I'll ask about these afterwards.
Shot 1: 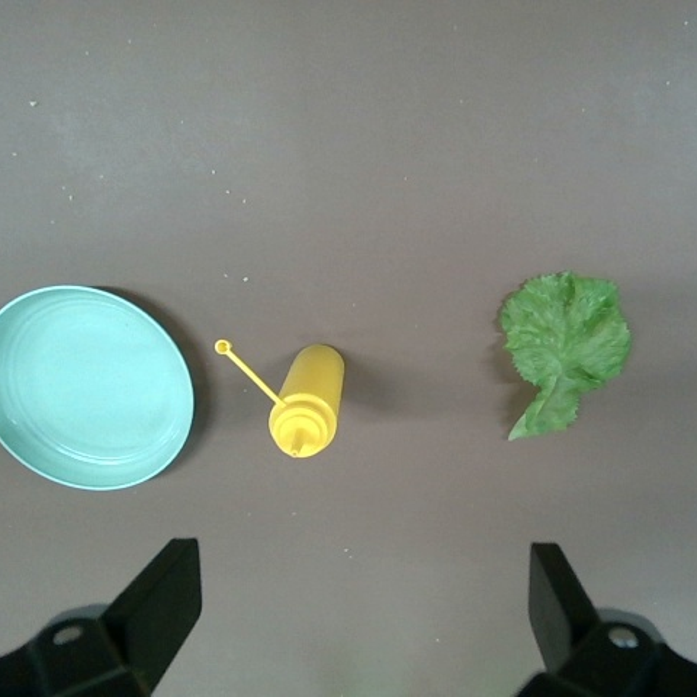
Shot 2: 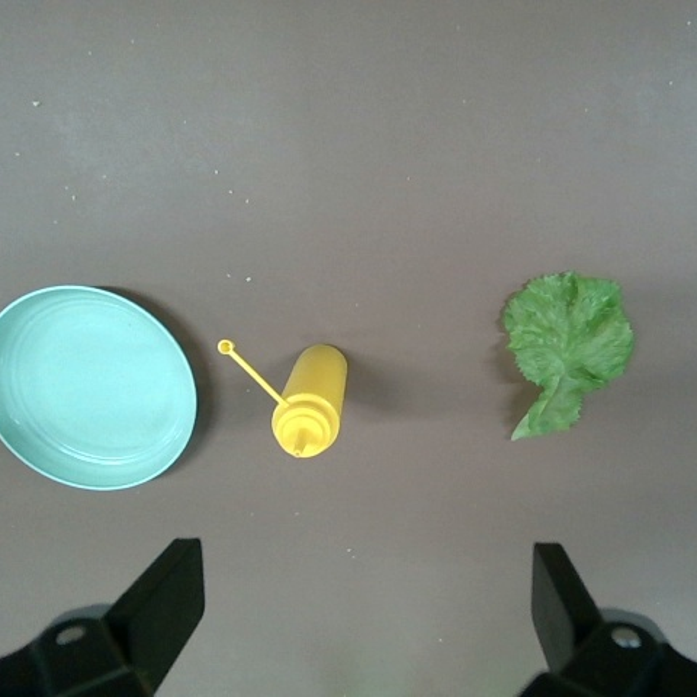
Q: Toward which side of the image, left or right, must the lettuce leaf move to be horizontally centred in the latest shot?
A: left
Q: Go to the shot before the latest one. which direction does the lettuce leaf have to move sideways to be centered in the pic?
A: left
